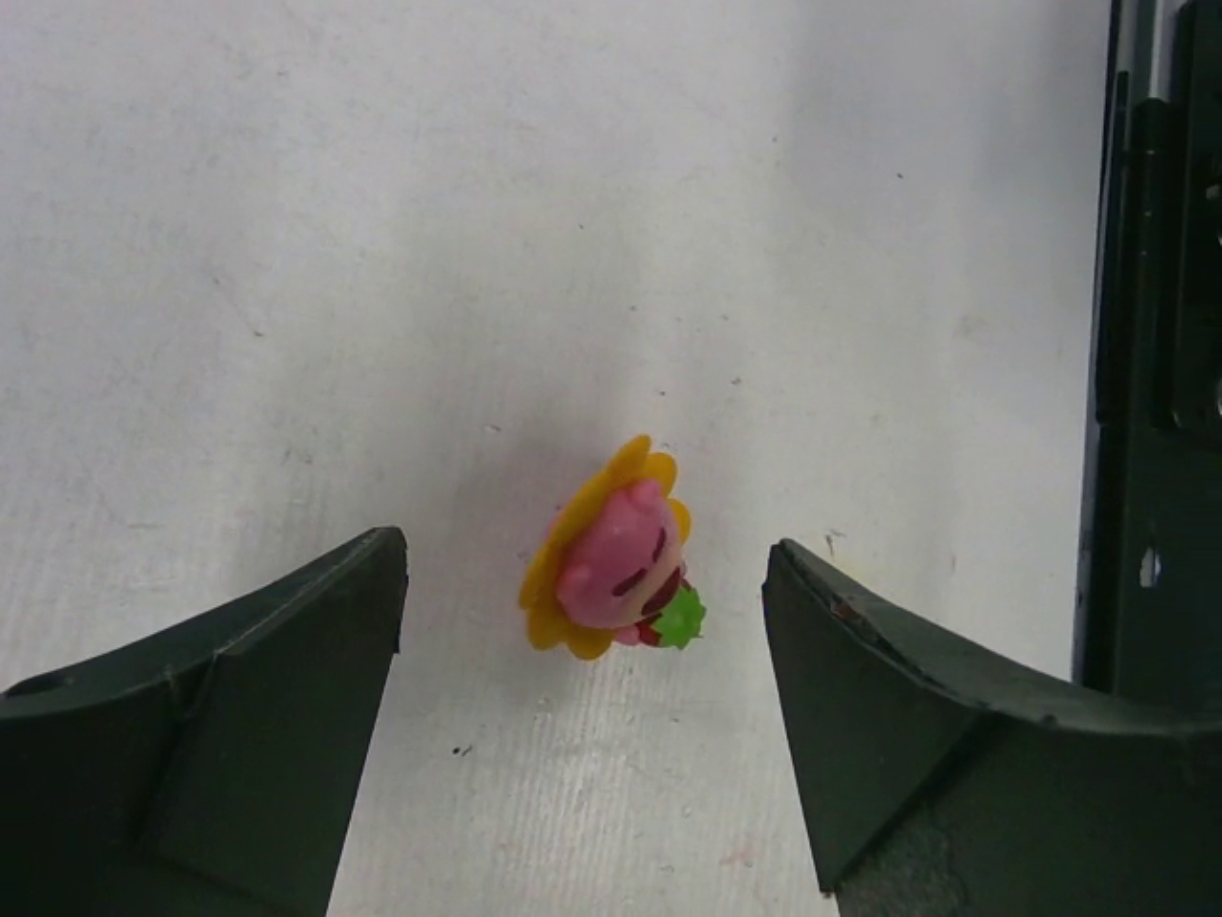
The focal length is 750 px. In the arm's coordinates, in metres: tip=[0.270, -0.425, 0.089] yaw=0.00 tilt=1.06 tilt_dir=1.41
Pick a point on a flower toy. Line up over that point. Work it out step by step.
Flower toy: at (604, 583)
Spot straight below the gripper: (551, 557)
Gap right in the picture: about 0.011 m
Gap up in the picture: about -0.006 m
Picture right, in the arm's axes = (cos(yaw), sin(yaw)) = (cos(0.00), sin(0.00)) = (1.000, 0.000)
Picture up, in the arm's axes = (-sin(yaw), cos(yaw)) = (0.000, 1.000)
Move = gap right * picture right + gap up * picture up = 0.011 * (1.000, 0.000) + (-0.006) * (0.000, 1.000) = (0.011, -0.006) m
Goal = tip + move = (0.270, -0.425) + (0.011, -0.006) = (0.281, -0.431) m
Distance to move = sqrt(0.011^2 + (-0.006)^2) = 0.013 m
Lined up already (within 0.02 m)? 0.013 < 0.02, so yes
